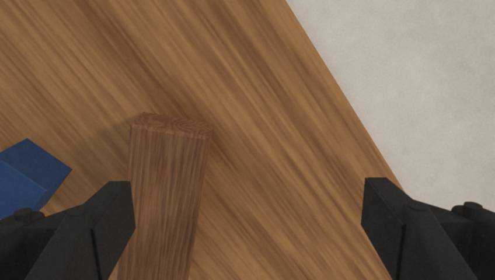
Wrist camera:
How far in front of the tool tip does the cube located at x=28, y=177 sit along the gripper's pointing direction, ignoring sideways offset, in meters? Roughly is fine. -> The cube located at x=28, y=177 is 0.04 m ahead.
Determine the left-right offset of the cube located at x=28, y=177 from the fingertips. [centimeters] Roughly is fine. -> Close to 10 cm to the left.
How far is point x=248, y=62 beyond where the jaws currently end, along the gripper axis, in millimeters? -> 63 mm from the fingertips.
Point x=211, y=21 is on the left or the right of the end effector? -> Going by the photo, left.
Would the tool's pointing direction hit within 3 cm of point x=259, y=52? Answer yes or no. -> no
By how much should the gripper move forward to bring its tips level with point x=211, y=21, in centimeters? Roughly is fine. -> Point x=211, y=21: 6 cm.
